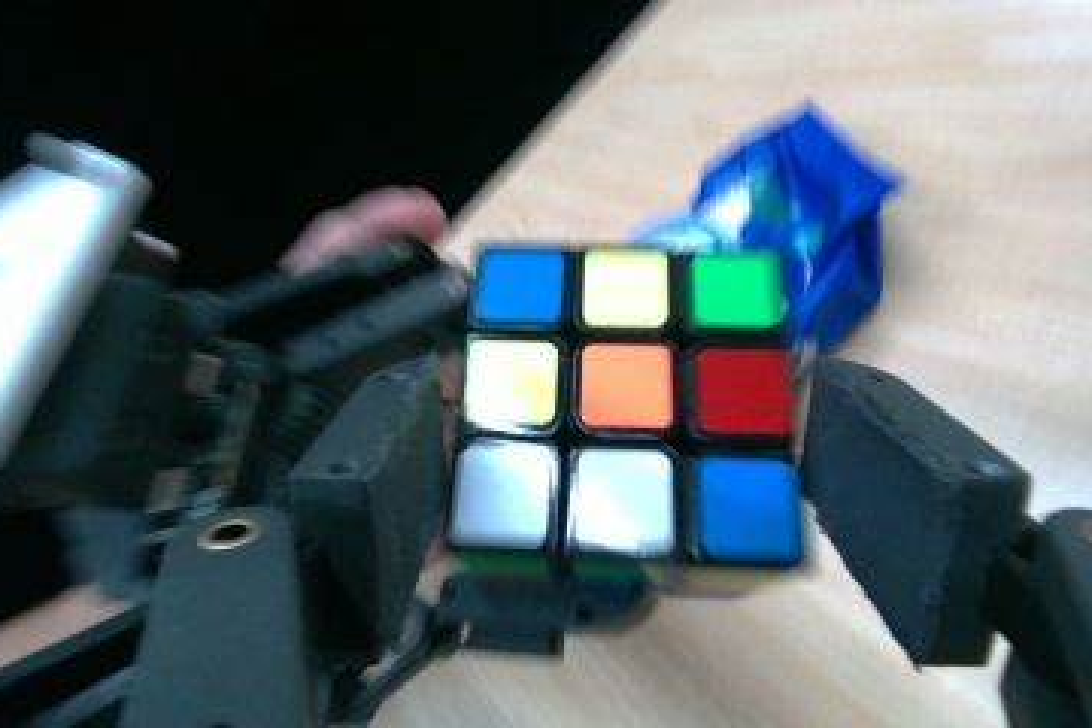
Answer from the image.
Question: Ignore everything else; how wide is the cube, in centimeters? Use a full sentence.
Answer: A grasp on the cube requires a jaw opening of about 5.4 centimetres.

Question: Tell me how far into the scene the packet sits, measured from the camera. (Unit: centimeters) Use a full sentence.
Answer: The packet is at a depth of 28.4 centimetres.

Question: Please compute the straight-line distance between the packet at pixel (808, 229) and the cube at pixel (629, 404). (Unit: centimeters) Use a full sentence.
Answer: Going straight from the packet to the cube covers 20.5 centimetres.

